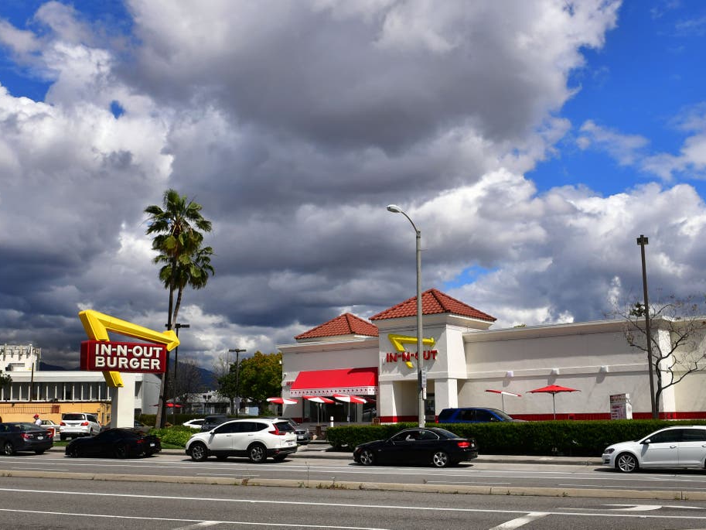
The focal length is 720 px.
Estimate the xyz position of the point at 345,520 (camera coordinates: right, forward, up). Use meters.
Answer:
(-0.13, 13.13, -4.61)

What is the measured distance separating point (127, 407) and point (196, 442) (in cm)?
973

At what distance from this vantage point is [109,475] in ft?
71.3

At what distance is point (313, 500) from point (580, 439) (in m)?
14.2

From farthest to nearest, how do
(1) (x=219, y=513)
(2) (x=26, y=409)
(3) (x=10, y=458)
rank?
1. (2) (x=26, y=409)
2. (3) (x=10, y=458)
3. (1) (x=219, y=513)

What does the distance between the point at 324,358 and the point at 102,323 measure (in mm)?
14598

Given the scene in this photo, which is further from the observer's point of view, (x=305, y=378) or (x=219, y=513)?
(x=305, y=378)

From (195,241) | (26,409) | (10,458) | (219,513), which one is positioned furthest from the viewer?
(26,409)

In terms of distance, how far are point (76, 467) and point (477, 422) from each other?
50.9ft

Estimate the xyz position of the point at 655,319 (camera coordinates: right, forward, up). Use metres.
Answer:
(14.40, 33.75, -2.59)

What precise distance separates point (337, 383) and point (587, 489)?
27161 mm

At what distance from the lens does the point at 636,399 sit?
3402 centimetres

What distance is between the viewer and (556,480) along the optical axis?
65.3 ft

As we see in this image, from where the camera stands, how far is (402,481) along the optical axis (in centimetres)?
2005

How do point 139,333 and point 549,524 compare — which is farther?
point 139,333

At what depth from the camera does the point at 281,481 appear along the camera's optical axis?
1934 cm

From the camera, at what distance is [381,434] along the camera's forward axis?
100ft

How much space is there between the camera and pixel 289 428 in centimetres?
2777

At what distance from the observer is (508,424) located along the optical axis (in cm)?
2806

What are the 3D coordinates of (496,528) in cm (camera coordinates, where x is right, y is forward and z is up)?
(237, 1180, -434)

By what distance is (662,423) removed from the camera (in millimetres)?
25070

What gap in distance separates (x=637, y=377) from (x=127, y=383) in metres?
25.3

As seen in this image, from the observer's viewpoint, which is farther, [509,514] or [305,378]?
[305,378]
